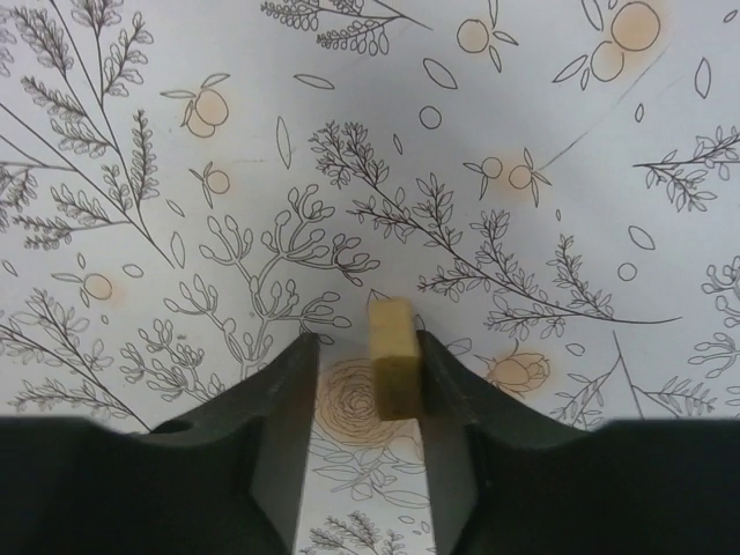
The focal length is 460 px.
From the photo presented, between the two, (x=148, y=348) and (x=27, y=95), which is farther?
(x=148, y=348)

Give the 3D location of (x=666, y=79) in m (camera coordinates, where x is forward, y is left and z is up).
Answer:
(0.122, -0.080, 0.055)

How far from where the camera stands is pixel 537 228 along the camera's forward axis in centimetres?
13.8

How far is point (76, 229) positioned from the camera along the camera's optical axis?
13.8 cm

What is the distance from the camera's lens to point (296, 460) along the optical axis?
0.11 metres

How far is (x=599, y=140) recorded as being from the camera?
0.13m

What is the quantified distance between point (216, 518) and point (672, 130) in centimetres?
14.5

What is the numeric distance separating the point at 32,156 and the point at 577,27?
0.509 feet

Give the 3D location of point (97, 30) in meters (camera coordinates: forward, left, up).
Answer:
(0.118, 0.072, 0.066)

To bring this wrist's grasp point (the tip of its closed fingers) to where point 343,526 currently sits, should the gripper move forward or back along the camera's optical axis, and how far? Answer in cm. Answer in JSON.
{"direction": "forward", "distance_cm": 3.7}

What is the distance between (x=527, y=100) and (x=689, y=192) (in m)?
0.06

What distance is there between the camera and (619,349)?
0.15 metres

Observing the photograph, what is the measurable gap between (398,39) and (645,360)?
13.1cm

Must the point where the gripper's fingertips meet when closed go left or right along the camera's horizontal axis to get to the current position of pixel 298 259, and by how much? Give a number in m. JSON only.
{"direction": "left", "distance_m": 0.021}

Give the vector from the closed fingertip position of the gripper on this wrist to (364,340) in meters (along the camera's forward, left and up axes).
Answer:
(0.003, 0.001, 0.000)

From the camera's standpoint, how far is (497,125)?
0.415 feet

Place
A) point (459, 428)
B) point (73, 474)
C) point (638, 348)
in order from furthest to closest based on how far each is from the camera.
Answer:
point (638, 348)
point (459, 428)
point (73, 474)

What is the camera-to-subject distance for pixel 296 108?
125mm

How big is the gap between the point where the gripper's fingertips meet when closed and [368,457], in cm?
5.2

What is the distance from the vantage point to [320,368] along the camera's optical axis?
0.16 m

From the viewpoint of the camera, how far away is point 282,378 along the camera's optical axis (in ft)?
0.33

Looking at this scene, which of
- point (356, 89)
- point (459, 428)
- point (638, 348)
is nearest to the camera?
point (459, 428)

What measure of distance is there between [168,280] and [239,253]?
26 mm

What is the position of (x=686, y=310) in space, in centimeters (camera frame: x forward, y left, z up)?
(14.8, -10.4, -0.9)

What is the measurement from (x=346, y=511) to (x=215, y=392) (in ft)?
0.24

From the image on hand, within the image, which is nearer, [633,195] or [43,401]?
[633,195]

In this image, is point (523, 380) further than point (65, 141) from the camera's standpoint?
Yes
